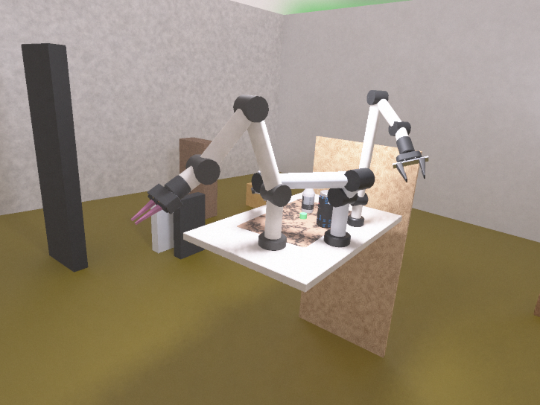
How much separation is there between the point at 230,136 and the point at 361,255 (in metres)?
1.20

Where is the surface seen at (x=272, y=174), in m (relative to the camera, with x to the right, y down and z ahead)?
(0.008, -0.091, 1.177)

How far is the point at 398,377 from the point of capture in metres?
1.89

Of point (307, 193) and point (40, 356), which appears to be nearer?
point (307, 193)

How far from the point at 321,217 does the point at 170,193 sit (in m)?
0.67

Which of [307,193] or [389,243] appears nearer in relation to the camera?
[307,193]

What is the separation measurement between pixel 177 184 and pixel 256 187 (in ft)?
1.26

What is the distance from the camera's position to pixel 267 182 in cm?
119.2

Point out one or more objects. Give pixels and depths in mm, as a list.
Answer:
- jar (324, 211): 1463 mm
- bottle (307, 200): 1640 mm

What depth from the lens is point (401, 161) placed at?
1235 mm

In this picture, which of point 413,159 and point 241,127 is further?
point 413,159

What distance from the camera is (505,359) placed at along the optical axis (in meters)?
2.07

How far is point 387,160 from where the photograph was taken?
70.05 inches

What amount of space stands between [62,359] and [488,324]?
8.363ft

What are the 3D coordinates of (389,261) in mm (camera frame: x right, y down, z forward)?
(620, 307, 1885)

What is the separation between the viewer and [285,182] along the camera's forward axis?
1.31m

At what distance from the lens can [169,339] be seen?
207.0 cm

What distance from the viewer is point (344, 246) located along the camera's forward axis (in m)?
1.32
